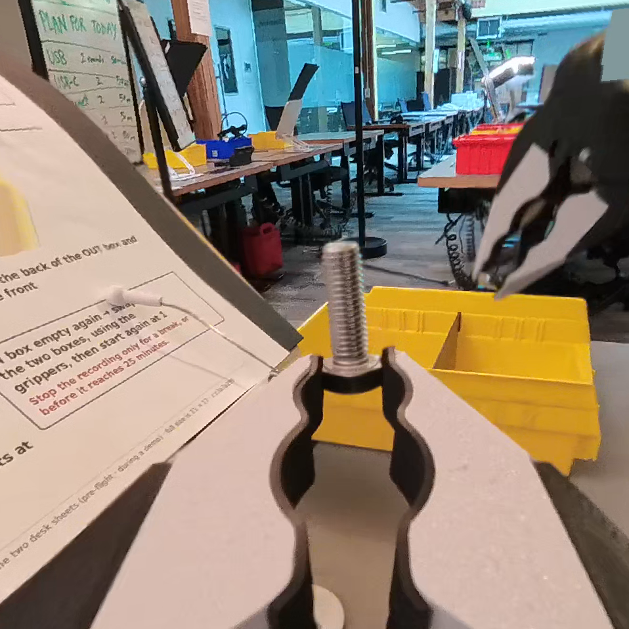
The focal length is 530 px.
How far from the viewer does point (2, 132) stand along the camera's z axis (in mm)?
305

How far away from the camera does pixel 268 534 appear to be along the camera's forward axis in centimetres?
7.5

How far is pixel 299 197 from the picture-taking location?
4491 millimetres

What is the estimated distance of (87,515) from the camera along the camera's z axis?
0.624ft

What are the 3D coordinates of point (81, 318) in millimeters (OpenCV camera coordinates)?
(-106, 6, 257)

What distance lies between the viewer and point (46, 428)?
20.9 centimetres

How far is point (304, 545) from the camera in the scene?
0.073 meters

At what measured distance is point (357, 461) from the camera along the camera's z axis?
0.497 meters

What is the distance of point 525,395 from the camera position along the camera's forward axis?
1.382ft

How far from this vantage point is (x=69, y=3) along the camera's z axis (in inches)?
45.68
